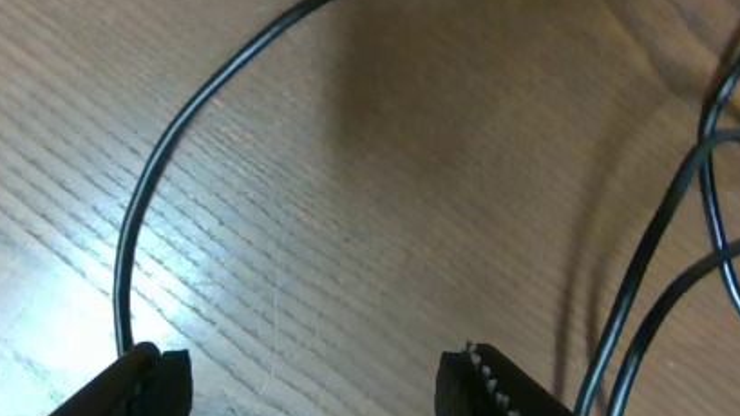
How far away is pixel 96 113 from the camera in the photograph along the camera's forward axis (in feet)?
0.64

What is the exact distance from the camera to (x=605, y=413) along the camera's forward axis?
0.24 m

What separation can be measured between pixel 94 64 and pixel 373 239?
0.12 meters

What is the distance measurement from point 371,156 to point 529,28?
72mm

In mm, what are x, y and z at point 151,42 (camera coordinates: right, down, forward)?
(-76, -57, 194)

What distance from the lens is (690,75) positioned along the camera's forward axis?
22.2 cm

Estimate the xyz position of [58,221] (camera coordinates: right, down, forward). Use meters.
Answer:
(-0.112, 0.005, 0.201)

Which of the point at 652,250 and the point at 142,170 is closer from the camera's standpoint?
the point at 142,170

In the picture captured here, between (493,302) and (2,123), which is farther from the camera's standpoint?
(493,302)

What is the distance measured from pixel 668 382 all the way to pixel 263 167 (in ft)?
0.58

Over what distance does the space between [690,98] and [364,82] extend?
120mm

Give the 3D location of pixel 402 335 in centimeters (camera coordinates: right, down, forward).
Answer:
(1.1, 4.7, 22.6)

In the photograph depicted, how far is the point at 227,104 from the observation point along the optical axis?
20.2 cm

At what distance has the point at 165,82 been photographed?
19.7 centimetres

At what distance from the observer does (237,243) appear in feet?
0.69

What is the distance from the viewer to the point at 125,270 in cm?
20.7

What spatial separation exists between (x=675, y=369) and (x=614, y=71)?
11.9 centimetres

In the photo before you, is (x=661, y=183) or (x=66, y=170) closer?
(x=66, y=170)

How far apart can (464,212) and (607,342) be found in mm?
76

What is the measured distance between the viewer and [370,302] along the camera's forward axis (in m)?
0.22

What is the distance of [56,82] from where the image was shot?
19.2 centimetres
